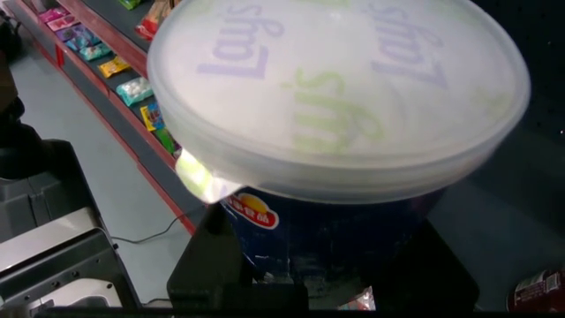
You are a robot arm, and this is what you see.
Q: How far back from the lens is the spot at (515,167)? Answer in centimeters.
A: roughly 36.4 cm
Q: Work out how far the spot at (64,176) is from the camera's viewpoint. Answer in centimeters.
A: roughly 51.9 cm
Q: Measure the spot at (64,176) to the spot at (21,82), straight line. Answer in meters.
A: roughly 1.944 m
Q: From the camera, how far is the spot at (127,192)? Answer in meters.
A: roughly 1.402 m
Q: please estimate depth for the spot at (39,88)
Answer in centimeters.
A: roughly 184.3 cm
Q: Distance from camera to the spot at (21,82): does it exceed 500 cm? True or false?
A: false
